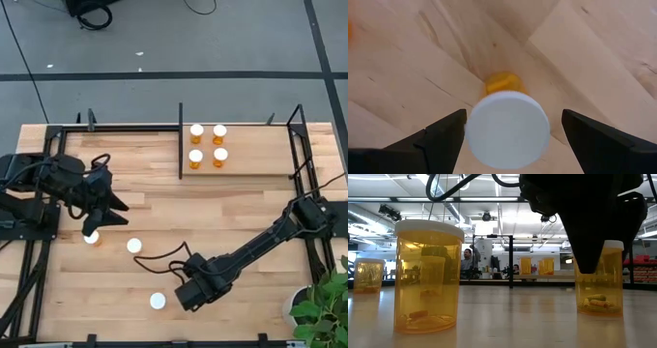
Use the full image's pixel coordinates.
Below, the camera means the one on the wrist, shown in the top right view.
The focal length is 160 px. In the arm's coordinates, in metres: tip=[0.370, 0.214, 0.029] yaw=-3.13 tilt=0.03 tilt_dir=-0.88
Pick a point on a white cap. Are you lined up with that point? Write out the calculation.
White cap: at (507, 129)
Going straight down, the gripper lands at: (516, 114)
Error right in the image ≈ -0.008 m
Error up in the image ≈ 0.009 m (as if seen from straight overhead; perspective puts the point's pixel below the landing spot)
Image right, in the arm's axes = (cos(yaw), sin(yaw)) = (cos(-3.13), sin(-3.13)) = (-1.000, -0.012)
Image up, in the arm's axes = (-sin(yaw), cos(yaw)) = (0.012, -1.000)
Move = error right × image right + error up × image up = -0.008 × (-1.000, -0.012) + 0.009 × (0.012, -1.000) = (0.008, -0.009) m
Goal = tip + move = (0.370, 0.214) + (0.008, -0.009) = (0.378, 0.205) m
Length of the move = √(0.008² + (-0.009)²) = 0.012 m
Lined up (within 0.02 m)? 0.012 < 0.02, so yes
